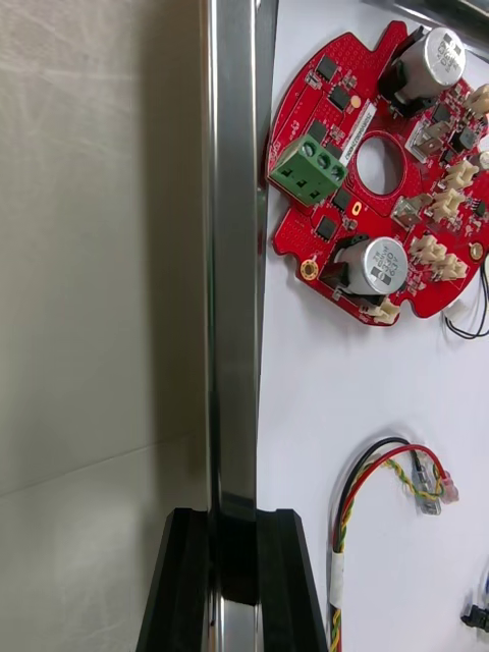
**What's the depth to the spot at pixel (281, 131)?
A. 8.6 centimetres B. 12.1 centimetres**
B. 12.1 centimetres

**Verify: the spot at pixel (400, 23) has smaller depth from the camera than the spot at pixel (62, 196).
A. Yes B. No**
B. No

**How far does the camera sit from the spot at pixel (141, 455)?
A. 11.0 centimetres B. 5.1 centimetres**
A. 11.0 centimetres

